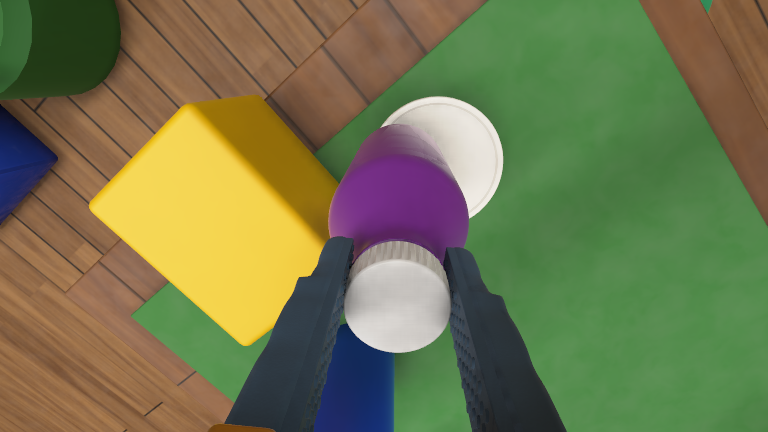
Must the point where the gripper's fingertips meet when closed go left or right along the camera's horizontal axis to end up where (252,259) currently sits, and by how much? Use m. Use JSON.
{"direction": "left", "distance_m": 0.115}

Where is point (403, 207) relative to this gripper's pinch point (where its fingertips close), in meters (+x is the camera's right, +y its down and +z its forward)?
(0.003, -0.022, 0.005)

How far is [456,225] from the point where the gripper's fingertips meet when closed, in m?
0.039

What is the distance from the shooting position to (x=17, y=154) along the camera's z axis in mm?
1155

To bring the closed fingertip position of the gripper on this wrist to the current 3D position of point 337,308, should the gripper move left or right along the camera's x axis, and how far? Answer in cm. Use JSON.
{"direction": "left", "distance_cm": 2.1}

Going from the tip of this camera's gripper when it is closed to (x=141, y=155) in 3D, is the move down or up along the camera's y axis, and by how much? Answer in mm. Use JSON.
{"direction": "up", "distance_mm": 65}

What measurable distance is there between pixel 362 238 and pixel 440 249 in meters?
0.035

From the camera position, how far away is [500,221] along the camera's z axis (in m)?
0.470

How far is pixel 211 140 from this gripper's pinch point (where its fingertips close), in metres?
0.198

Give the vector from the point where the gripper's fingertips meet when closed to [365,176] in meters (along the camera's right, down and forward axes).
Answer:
(-0.015, -0.038, 0.024)

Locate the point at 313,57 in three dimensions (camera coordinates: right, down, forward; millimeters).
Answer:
(-75, -170, 420)

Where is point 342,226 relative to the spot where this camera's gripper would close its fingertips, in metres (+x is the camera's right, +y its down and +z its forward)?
(-0.026, -0.014, 0.022)

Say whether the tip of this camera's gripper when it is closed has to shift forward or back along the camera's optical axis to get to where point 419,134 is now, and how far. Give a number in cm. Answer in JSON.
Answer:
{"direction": "forward", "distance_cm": 11.8}

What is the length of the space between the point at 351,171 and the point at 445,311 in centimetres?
9.6

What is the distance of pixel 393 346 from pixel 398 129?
185 millimetres

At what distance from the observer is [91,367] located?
5.115ft

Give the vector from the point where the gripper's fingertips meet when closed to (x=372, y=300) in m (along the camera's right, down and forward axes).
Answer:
(-0.010, 0.010, -0.032)

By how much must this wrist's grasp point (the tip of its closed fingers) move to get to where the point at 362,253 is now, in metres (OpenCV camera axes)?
(-0.014, -0.005, -0.019)

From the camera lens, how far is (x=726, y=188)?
0.448 meters

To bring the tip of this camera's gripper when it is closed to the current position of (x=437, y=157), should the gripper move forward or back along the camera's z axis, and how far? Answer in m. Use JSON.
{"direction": "forward", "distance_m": 0.061}
